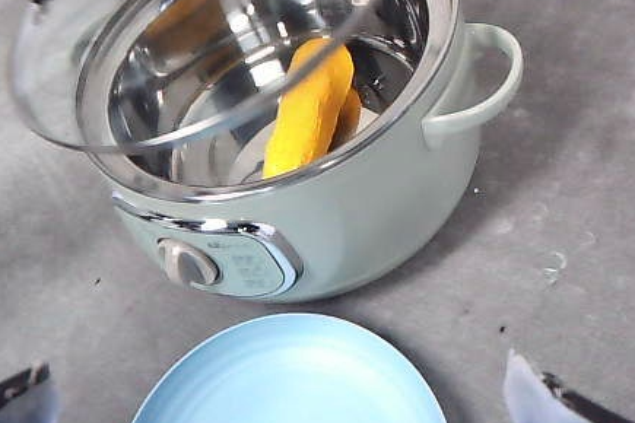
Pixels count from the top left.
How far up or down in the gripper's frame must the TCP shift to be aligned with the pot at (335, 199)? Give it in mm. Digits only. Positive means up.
-24
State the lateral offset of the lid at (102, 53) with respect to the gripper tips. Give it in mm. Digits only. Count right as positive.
-121
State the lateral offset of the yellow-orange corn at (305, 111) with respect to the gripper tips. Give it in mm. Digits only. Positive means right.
12
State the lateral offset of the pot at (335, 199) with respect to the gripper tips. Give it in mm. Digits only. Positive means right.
25
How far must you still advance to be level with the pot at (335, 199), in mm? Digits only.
212
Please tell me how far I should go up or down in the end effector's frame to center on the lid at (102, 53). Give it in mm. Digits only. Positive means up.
39
